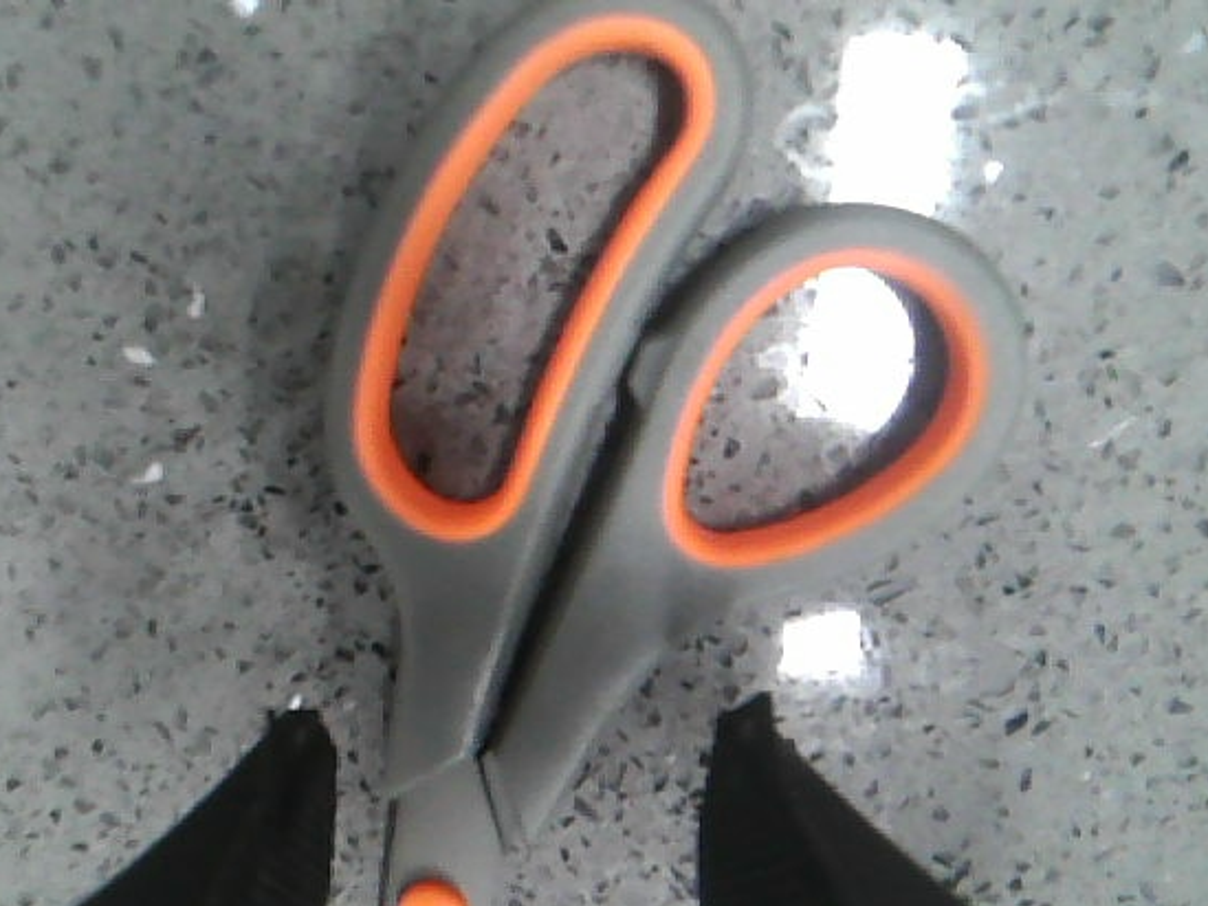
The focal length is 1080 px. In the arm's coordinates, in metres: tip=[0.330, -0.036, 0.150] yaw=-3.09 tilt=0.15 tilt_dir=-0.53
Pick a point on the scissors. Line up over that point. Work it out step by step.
Scissors: at (548, 588)
Going straight down, the gripper lands at: (540, 692)
Offset right in the image: about 0.000 m
Offset up in the image: about 0.014 m
Image right, in the arm's axes = (cos(yaw), sin(yaw)) = (cos(-3.09), sin(-3.09)) = (-0.999, -0.052)
Image up, in the arm's axes = (-sin(yaw), cos(yaw)) = (0.052, -0.999)
Move = offset right * image right + offset up * image up = 0.000 * (-0.999, -0.052) + 0.014 * (0.052, -0.999) = (0.001, -0.014) m
Goal = tip + move = (0.330, -0.036) + (0.001, -0.014) = (0.331, -0.050) m
Length of the move = sqrt(0.001^2 + (-0.014)^2) = 0.014 m
Lined up before the move (within 0.02 m)? 0.014 < 0.02, so yes
